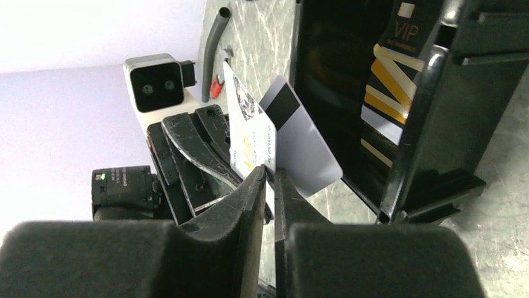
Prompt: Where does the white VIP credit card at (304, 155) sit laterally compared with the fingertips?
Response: right by 0.017 metres

